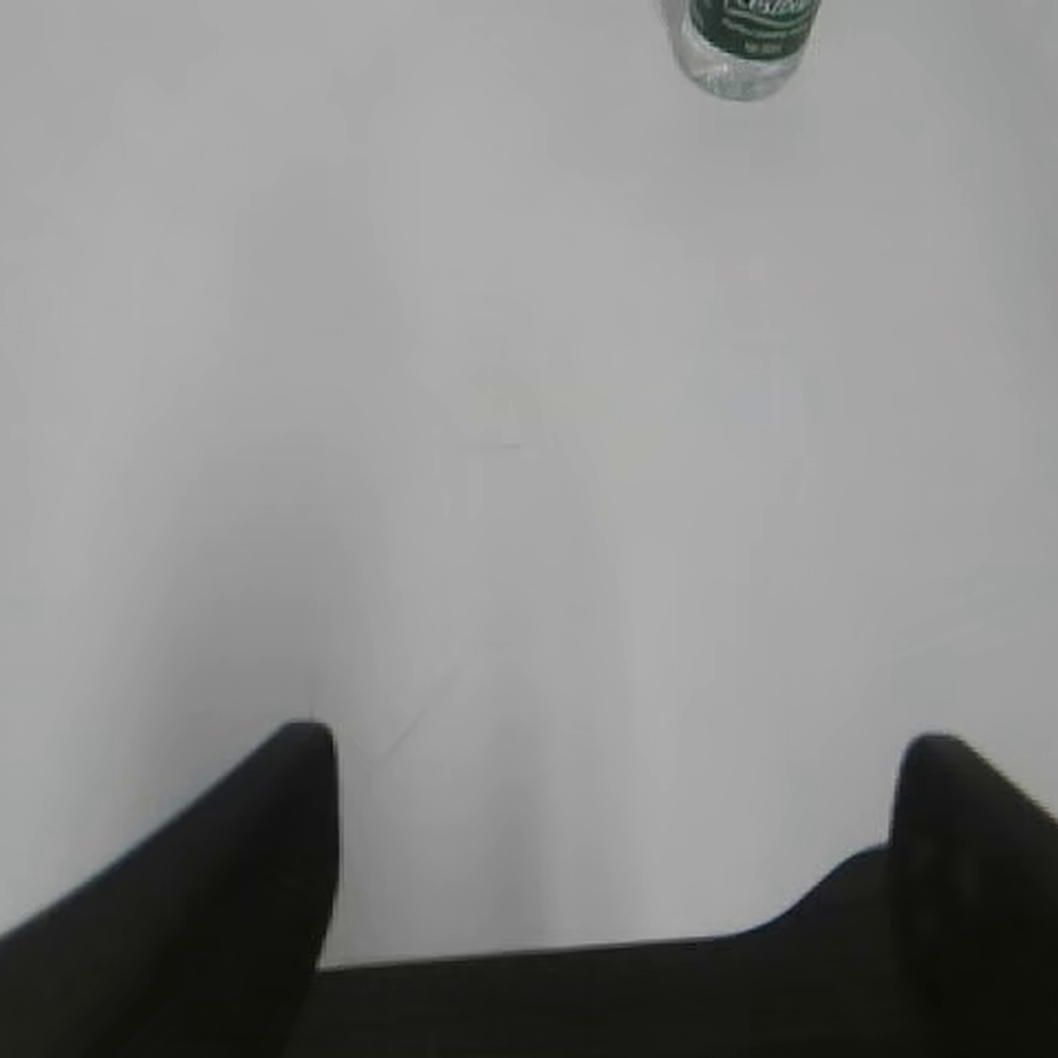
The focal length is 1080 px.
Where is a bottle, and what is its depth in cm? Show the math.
Pixel: (743, 45)
Edge pixels: (679, 50), (803, 50)
Size in the image = 803 − 679 = 124 px
True size ≈ 5.8 cm
Distance from the camera = focal length × true size / size in the image = 1080 × 5.8 / 124 = 50.5 cm
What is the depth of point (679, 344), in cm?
44.8
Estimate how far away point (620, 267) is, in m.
0.464
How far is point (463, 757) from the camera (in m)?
0.359
